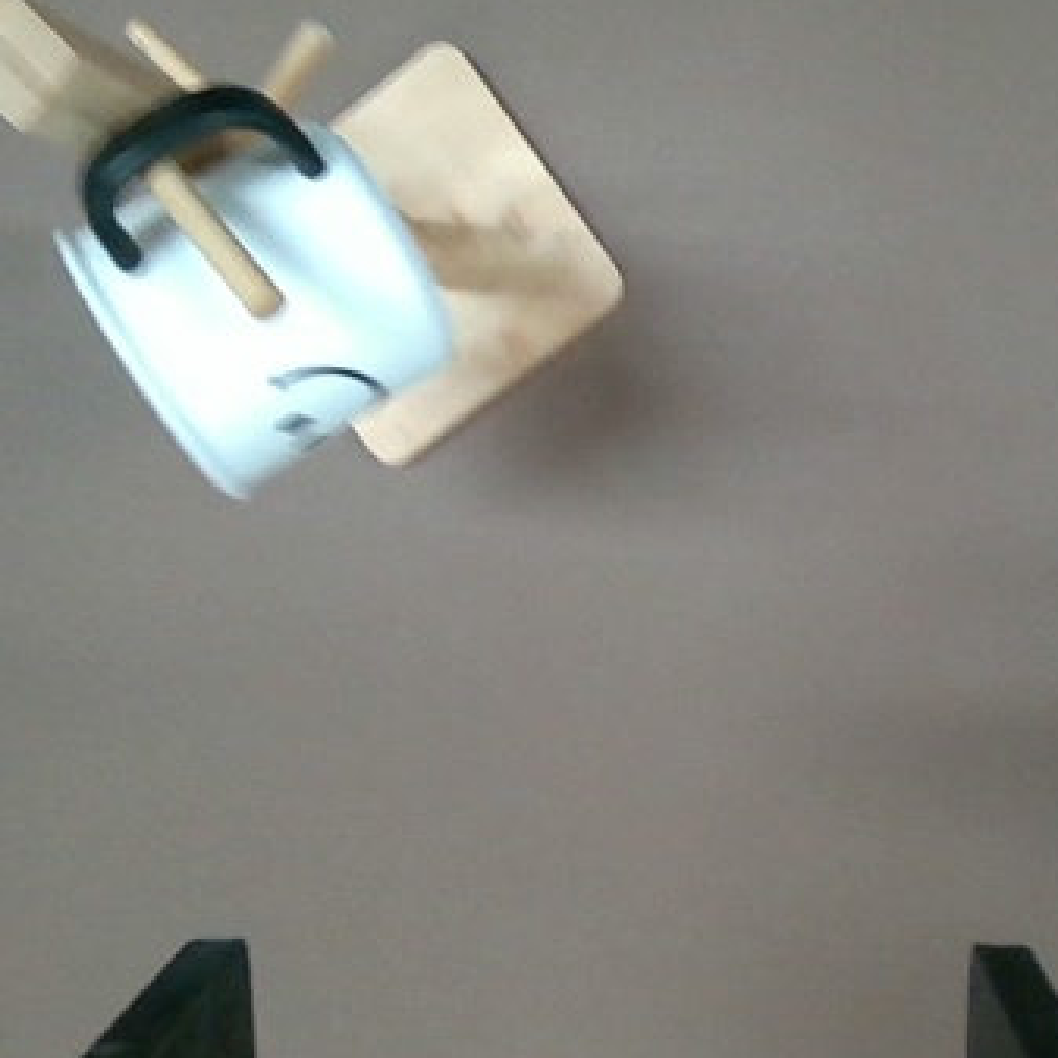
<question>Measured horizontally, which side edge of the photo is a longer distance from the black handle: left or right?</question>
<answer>Right</answer>
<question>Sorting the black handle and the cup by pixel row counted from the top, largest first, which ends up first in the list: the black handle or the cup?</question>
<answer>The cup</answer>
